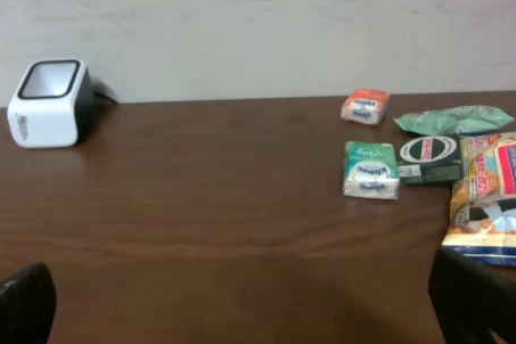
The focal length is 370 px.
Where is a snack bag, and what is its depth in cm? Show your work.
Pixel: (366, 104)
Edge pixels: (345, 102), (386, 109)
Size in pixels = √((386 - 345)² + (109 - 102)²) = 42 px
Physical size ≈ 5.5 cm
Distance = focal length · physical size / size in pixels = 370 · 5.5 / 42 = 48.5 cm
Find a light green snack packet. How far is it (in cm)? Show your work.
Pixel: (465, 120)
Edge pixels: (399, 125), (509, 116)
Size in pixels = √((509 - 399)² + (125 - 116)²) = 110 px
Physical size ≈ 14.2 cm
Distance = focal length · physical size / size in pixels = 370 · 14.2 / 110 = 47.8 cm
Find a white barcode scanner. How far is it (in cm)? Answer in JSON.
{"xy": [51, 103], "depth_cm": 46.9}
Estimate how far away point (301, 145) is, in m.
0.48
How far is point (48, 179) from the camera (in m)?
0.43
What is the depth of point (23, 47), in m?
0.57
